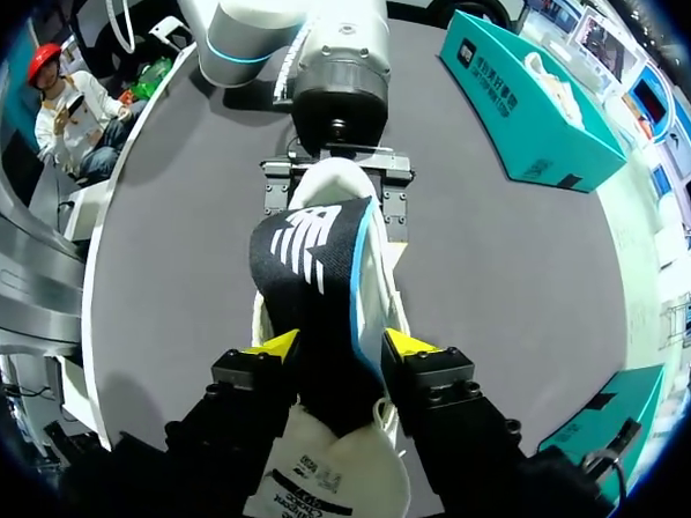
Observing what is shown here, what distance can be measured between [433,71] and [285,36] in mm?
341

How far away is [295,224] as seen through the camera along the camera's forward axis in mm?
116

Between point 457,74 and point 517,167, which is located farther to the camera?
point 457,74

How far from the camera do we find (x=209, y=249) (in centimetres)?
23.6

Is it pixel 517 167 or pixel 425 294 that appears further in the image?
pixel 517 167

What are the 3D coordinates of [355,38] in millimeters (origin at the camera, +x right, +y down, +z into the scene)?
(10, -198, 155)

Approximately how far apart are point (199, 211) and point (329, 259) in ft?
0.74

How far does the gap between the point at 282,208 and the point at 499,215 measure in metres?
0.27

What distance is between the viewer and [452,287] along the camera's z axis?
0.799 feet

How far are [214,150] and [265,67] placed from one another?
0.724 ft

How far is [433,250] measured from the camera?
25.4cm

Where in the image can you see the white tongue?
[332, 480]

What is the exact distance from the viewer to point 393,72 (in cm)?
35.0

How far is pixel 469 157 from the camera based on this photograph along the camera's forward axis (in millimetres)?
298

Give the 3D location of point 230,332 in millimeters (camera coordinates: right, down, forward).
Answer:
(-112, 74, 215)

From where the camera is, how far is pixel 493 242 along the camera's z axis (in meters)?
0.26

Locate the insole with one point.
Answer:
(309, 249)

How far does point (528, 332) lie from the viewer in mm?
233
